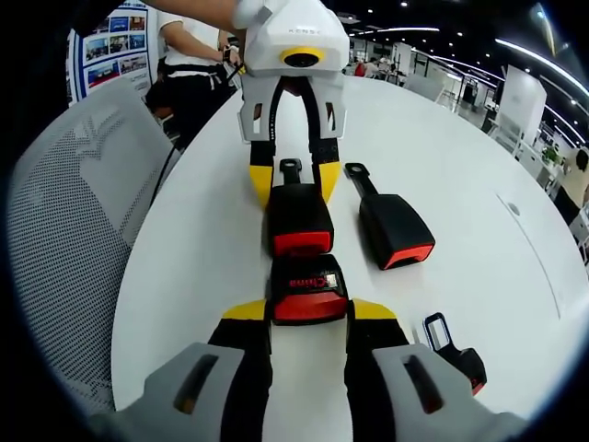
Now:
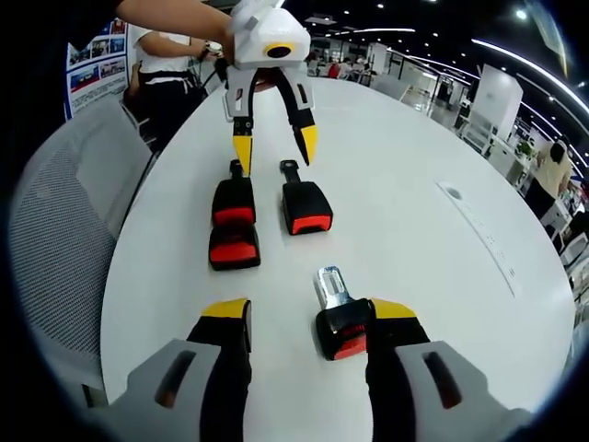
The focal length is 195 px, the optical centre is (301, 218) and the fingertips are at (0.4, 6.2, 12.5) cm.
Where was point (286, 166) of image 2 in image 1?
[353, 171]
